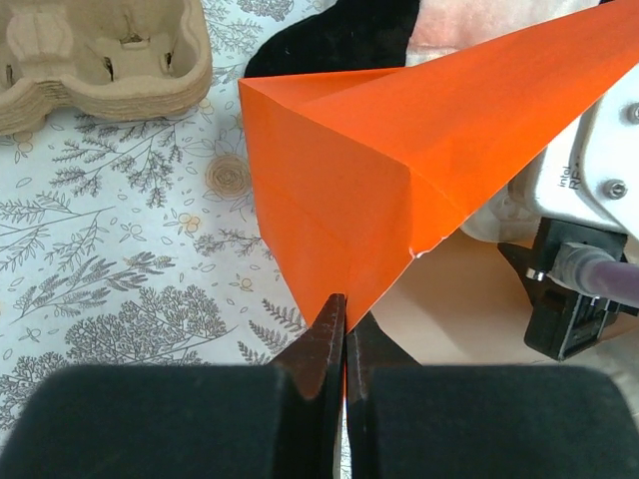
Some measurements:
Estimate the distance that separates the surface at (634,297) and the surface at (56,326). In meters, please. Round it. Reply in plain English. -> As the crow flies, the surface at (634,297) to the surface at (56,326) is 0.35 m.
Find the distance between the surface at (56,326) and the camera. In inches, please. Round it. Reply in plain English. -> In this image, the depth of the surface at (56,326) is roughly 13 in.
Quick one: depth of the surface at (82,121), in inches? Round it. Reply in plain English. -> The surface at (82,121) has a depth from the camera of 14 in.
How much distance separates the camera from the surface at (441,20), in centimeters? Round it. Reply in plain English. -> The surface at (441,20) has a depth from the camera of 33 cm.
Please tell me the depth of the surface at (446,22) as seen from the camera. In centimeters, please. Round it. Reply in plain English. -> The estimated depth of the surface at (446,22) from the camera is 33 cm.
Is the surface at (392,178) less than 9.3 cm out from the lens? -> Nope
